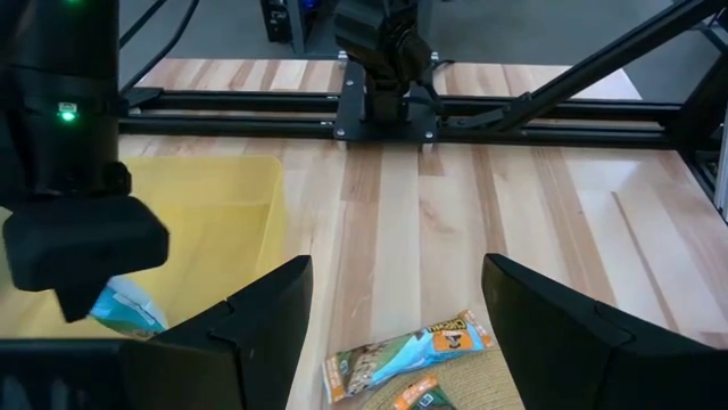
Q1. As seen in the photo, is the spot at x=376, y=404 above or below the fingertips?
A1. below

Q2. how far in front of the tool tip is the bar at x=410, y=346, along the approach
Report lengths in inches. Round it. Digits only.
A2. 5

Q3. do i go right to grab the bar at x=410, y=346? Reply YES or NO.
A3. YES

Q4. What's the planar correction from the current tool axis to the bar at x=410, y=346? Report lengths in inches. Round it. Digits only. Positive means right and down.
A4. 1, 6

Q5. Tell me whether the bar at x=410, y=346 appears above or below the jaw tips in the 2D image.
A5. below

